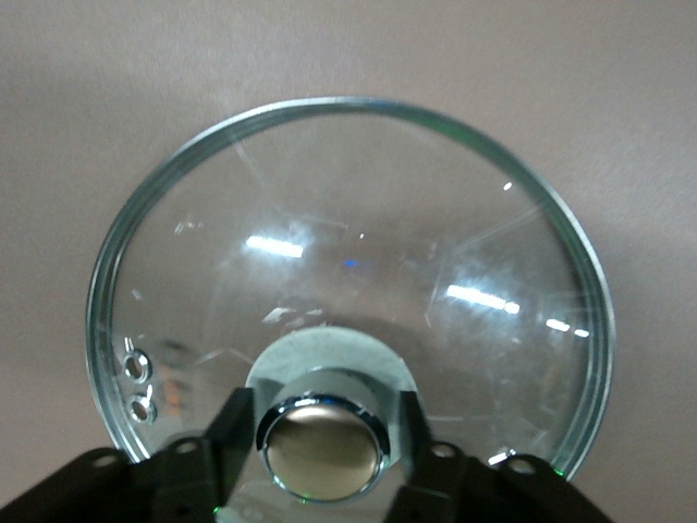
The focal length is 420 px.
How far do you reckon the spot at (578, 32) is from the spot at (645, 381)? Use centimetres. 16.0 cm
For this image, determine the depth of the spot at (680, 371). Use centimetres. 19.7 cm
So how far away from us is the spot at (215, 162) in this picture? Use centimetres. 18.5 cm
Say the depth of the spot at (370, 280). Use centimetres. 19.3 cm
